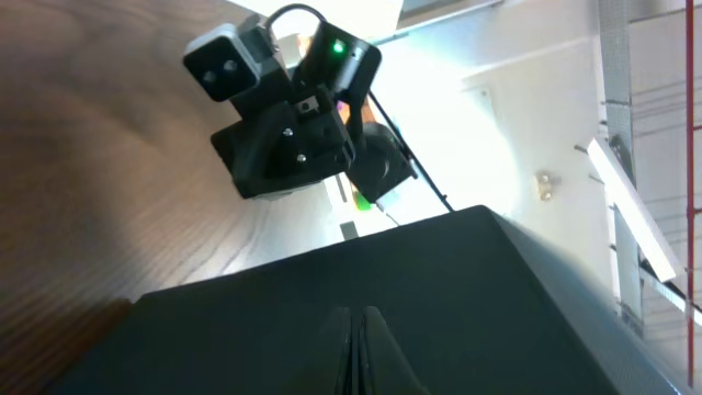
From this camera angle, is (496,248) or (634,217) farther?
(634,217)

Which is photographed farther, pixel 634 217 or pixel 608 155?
pixel 608 155

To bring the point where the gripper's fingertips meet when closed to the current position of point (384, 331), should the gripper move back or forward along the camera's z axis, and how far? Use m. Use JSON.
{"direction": "back", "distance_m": 0.019}

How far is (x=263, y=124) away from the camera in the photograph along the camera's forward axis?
242 millimetres

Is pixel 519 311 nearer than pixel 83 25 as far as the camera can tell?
Yes

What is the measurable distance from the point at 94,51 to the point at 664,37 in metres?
3.714

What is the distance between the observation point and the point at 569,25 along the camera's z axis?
3.176m

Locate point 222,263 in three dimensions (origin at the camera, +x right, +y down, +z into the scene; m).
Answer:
(-0.154, 0.076, 0.415)

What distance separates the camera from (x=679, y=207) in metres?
3.029

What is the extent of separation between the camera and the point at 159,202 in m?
0.337

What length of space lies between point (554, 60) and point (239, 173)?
3.832 m

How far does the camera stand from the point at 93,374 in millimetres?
194

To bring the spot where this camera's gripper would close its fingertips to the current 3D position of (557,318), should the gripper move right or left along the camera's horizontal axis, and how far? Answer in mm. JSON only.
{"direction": "right", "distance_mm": 69}

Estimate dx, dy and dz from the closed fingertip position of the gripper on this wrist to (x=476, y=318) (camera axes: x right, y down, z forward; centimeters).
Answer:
(4.5, 0.9, 3.1)

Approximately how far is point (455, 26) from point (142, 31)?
133.93 inches

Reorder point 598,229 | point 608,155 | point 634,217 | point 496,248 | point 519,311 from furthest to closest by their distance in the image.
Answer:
point 598,229, point 608,155, point 634,217, point 496,248, point 519,311

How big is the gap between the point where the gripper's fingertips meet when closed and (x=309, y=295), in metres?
0.085

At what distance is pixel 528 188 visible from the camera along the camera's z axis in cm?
364.8

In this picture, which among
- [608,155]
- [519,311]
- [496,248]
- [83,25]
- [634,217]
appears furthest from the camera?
[608,155]

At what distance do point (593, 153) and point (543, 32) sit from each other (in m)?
1.197

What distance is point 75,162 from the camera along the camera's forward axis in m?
0.259

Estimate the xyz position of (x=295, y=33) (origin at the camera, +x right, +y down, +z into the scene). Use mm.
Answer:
(-158, -447, 963)

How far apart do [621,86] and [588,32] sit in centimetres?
60.5

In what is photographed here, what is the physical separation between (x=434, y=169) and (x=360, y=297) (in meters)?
3.601

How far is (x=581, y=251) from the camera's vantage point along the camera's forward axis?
3.796 metres

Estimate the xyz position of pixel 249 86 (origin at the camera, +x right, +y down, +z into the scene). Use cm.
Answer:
(-7.5, -8.1, 25.6)

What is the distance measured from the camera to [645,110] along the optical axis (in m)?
2.866
